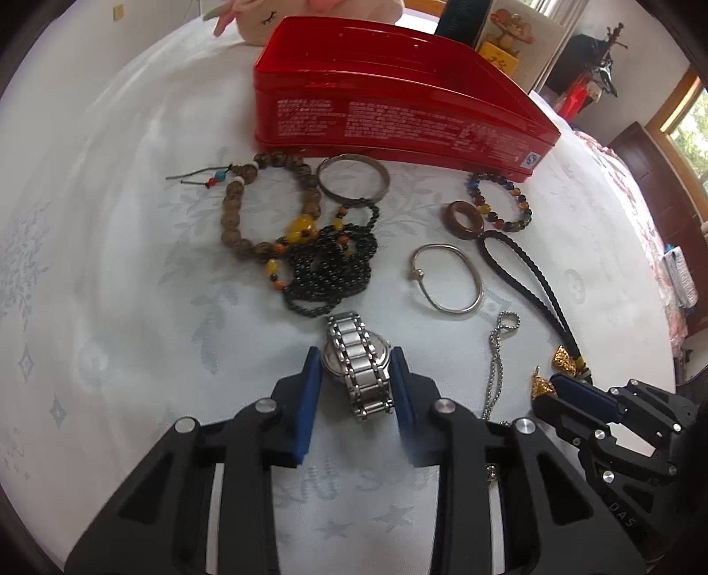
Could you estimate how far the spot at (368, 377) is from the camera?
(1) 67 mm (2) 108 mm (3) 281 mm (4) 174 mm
(2)
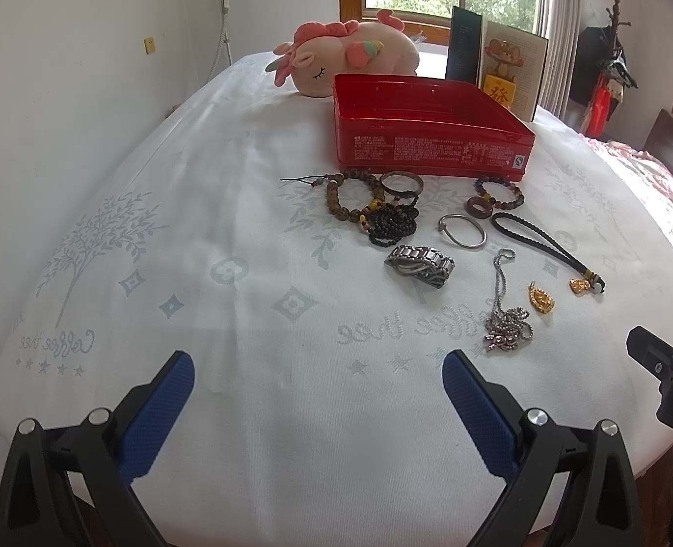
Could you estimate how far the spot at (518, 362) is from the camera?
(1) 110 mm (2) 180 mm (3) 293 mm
(2)
